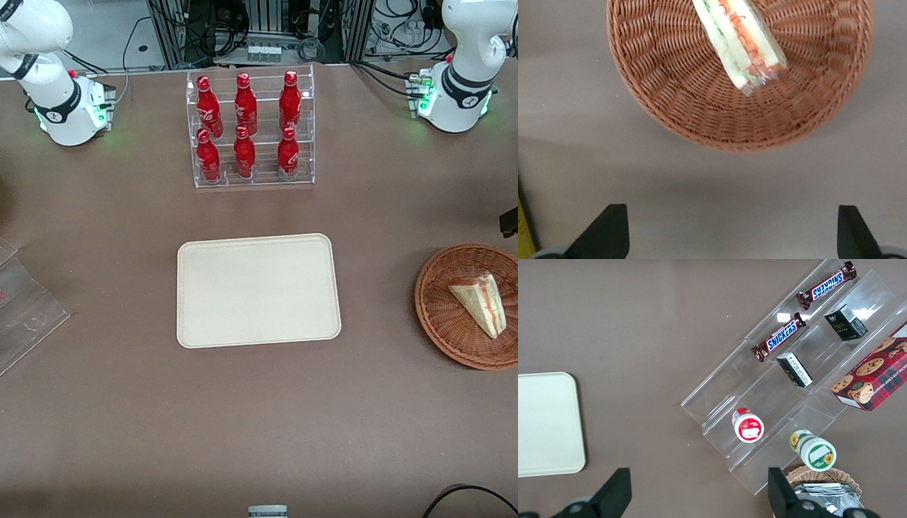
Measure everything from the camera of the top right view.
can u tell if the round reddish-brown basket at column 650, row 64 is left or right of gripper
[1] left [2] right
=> 1
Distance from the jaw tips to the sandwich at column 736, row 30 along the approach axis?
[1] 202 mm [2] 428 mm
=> 1
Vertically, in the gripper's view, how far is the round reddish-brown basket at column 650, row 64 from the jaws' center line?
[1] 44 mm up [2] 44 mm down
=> 1
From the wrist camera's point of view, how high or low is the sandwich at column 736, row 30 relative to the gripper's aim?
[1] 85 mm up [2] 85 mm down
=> 1
